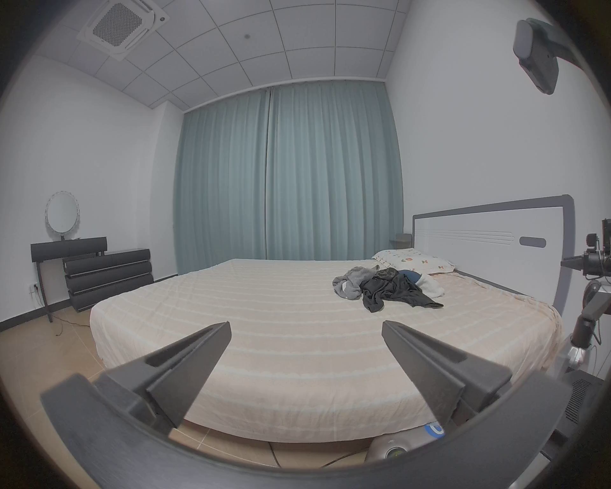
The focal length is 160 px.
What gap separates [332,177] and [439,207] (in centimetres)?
118.1

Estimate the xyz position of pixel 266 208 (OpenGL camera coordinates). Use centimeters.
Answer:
(-46.9, 44.1, -196.4)

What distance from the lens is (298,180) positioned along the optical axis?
6.206 ft

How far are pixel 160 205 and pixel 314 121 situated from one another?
2474 mm

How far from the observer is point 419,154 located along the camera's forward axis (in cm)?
129.4

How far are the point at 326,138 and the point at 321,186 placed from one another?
63.5 centimetres

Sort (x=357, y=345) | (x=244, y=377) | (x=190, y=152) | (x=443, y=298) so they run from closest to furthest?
(x=244, y=377), (x=357, y=345), (x=443, y=298), (x=190, y=152)

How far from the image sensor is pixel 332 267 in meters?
1.364

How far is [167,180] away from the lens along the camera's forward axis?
1986 mm

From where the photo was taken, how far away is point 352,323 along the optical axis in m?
0.501

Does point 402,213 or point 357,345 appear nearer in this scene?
point 357,345

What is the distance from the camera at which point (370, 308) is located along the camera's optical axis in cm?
56.6

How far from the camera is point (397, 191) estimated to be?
1.799 meters

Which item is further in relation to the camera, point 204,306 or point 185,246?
point 185,246

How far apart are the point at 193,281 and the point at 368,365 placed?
1.052 metres

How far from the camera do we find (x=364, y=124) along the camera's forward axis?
1.741 metres

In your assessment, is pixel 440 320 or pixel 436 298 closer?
pixel 440 320

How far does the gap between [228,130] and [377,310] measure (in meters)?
2.707

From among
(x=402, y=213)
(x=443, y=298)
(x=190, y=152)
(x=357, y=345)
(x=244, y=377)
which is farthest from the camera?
(x=190, y=152)

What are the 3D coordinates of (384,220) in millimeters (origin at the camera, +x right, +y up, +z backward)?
(970, 291, -1869)

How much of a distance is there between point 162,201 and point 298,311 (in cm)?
265.7

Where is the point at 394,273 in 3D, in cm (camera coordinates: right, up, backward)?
(45.4, -14.8, -76.7)

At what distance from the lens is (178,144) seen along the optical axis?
206.8 centimetres
